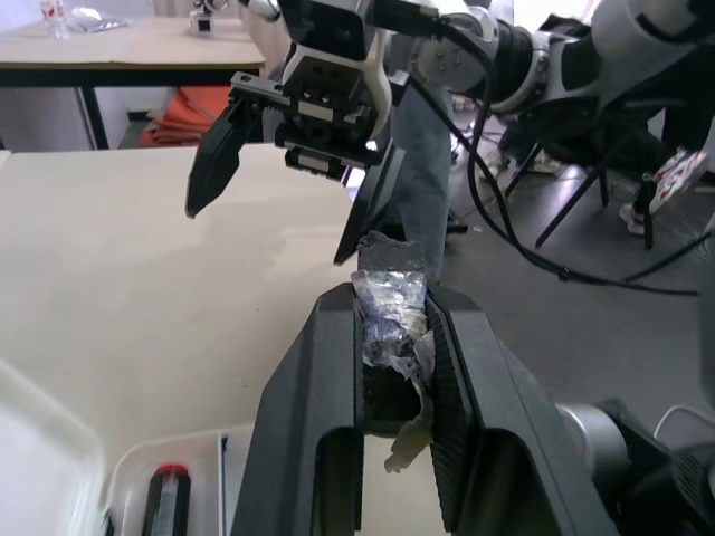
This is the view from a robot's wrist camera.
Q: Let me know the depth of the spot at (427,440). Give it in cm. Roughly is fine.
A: 8 centimeters
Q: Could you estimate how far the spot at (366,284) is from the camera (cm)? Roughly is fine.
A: 9 centimeters
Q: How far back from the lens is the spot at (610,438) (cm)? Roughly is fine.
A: 35 centimeters
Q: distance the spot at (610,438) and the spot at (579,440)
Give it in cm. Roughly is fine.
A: 2 centimeters
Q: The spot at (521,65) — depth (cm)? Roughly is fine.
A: 30 centimeters
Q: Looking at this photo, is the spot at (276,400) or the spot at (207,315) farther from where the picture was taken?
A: the spot at (207,315)
